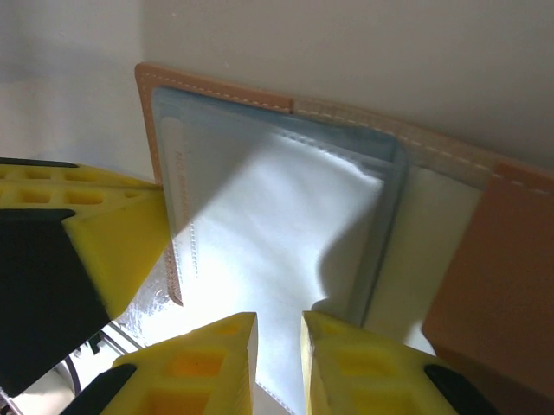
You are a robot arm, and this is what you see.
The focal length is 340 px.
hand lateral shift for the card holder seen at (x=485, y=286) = 4.2 cm right
